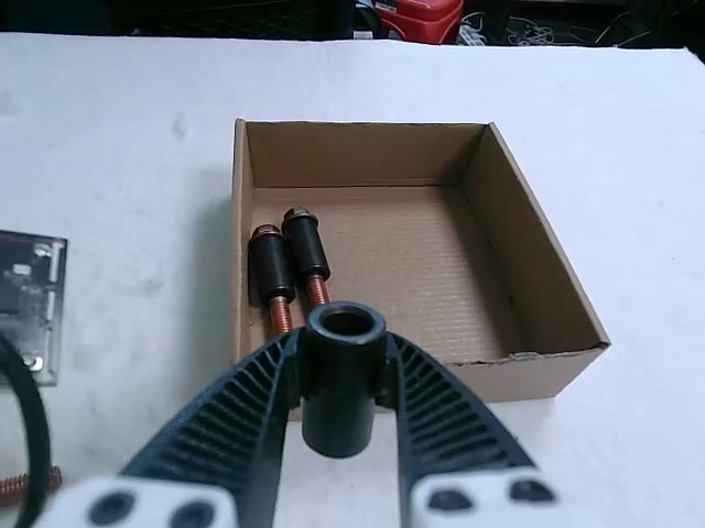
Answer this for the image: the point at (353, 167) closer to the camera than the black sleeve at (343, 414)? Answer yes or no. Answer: no
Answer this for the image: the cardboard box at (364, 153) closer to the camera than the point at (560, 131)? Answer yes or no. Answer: yes
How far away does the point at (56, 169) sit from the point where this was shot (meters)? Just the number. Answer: 0.30
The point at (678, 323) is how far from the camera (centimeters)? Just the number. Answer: 28
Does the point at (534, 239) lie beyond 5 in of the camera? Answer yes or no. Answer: yes
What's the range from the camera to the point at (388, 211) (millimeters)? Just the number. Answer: 306
